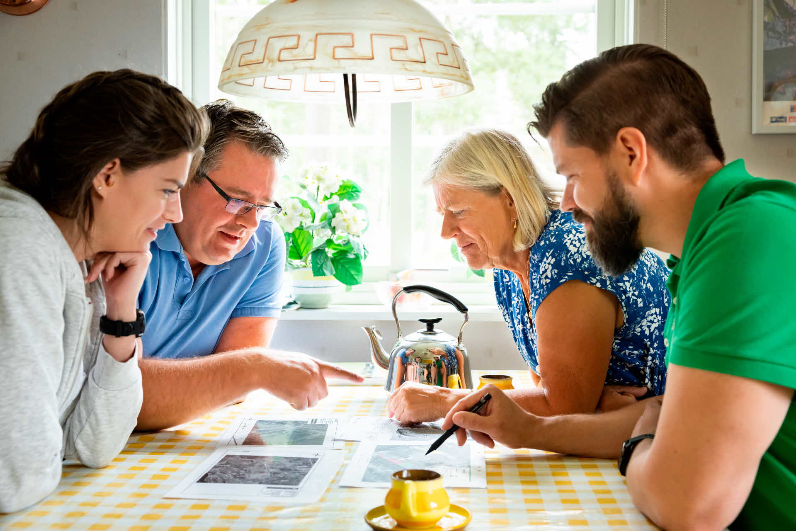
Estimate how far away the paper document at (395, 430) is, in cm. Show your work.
Edges: (337, 428), (443, 431)
Real size ~ 21.9 cm
Apparent size = sqrt((443 - 337)**2 + (431 - 428)**2) = 106 px
Focal length ~ 700 px
Depth = focal length * real size / apparent size = 700 * 21.9 / 106 = 144.6 cm
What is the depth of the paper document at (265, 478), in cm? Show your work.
Edges: (165, 497), (344, 451)
Real size ~ 30.7 cm
Apparent size = sqrt((344 - 165)**2 + (497 - 451)**2) = 185 px
Depth = focal length * real size / apparent size = 700 * 30.7 / 185 = 116.2 cm
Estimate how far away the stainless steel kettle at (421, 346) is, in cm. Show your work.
Edges: (364, 326), (465, 326)
Real size ~ 23.8 cm
Apparent size = 465 - 364 = 101 px
Depth = focal length * real size / apparent size = 700 * 23.8 / 101 = 165.0 cm
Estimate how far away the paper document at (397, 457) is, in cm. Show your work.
Edges: (345, 469), (486, 469)
Real size ~ 24.9 cm
Apparent size = 486 - 345 = 141 px
Depth = focal length * real size / apparent size = 700 * 24.9 / 141 = 123.6 cm
